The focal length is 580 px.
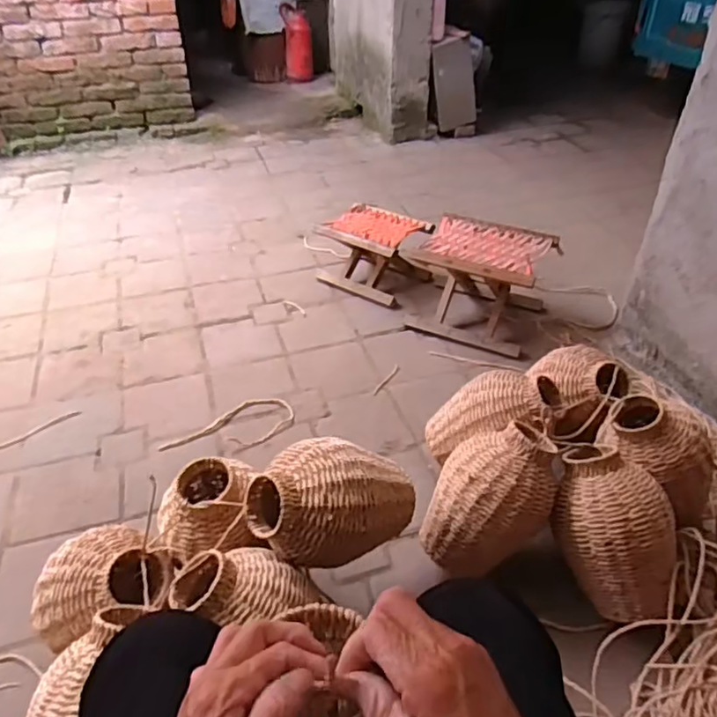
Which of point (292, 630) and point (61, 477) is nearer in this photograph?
point (292, 630)

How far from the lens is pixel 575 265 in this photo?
2378mm

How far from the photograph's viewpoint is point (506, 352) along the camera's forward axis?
1.545m

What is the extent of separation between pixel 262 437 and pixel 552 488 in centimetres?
63.5

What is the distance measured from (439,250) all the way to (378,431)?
0.521m

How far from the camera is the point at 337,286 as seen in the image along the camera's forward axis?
1777mm

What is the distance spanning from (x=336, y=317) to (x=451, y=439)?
67.3cm

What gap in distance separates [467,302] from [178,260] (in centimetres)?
96.3

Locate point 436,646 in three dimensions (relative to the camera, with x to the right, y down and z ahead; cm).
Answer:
(4.2, 15.4, 31.2)

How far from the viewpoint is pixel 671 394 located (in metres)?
1.431

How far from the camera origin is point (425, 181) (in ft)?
8.571

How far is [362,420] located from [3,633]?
0.758 meters

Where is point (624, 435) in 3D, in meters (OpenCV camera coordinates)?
(0.458, 0.133, 1.007)

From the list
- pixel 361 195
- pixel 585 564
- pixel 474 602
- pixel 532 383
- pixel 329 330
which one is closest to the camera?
pixel 474 602

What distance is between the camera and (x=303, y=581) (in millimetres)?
769

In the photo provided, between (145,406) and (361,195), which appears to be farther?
(361,195)

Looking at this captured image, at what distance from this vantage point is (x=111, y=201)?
7.729ft

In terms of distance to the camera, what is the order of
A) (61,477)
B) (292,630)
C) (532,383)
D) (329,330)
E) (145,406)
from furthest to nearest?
(329,330) → (145,406) → (61,477) → (532,383) → (292,630)

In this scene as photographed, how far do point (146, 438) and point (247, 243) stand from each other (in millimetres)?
977

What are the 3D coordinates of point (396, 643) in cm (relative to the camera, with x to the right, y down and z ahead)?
(2.1, 15.3, 31.3)

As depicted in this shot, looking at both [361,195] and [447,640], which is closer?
[447,640]

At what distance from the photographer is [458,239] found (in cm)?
156.5

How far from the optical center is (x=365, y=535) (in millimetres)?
792
